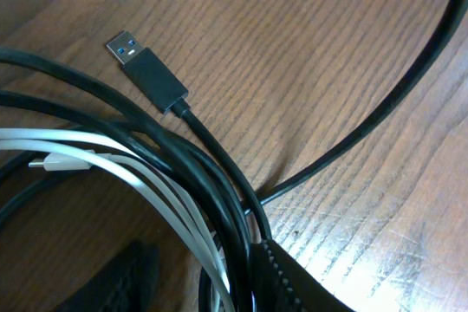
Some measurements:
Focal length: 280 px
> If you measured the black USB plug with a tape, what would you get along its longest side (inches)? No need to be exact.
about 2 inches
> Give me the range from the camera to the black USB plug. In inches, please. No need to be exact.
about 5 inches
